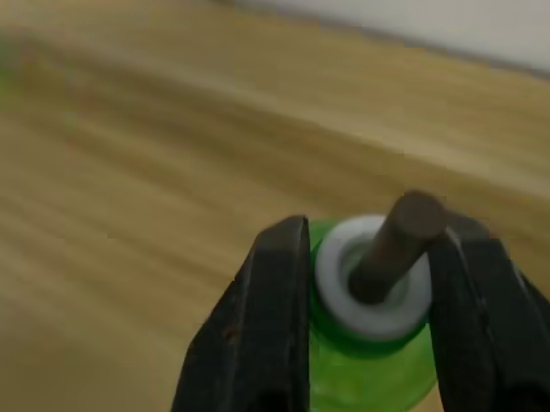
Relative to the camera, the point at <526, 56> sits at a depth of 24.3 centimeters.
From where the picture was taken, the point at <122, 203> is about 28.8 centimeters away.
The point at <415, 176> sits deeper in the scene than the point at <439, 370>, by 14.7 centimeters.
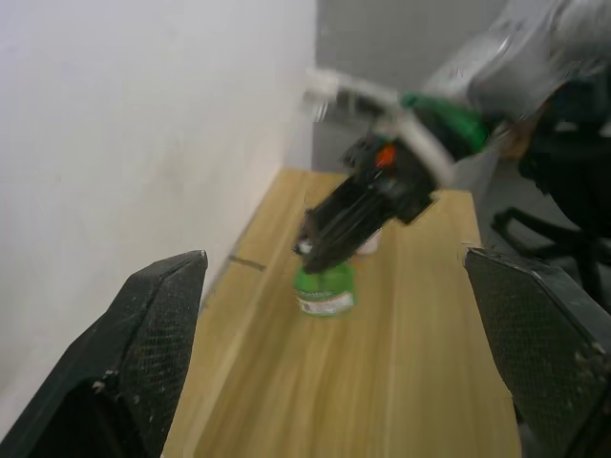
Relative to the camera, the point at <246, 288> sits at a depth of 40.8 centimeters.
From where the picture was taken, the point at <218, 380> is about 32.1 centimeters away.
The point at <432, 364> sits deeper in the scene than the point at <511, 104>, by 8.7 centimeters.
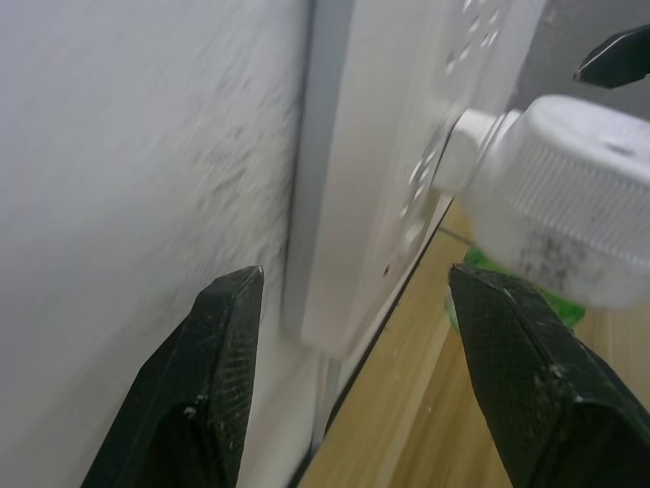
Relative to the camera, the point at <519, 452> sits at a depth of 6.6 centimeters.
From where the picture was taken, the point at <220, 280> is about 8.0 centimeters away.
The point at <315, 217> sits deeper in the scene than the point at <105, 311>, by 3.2 centimeters.
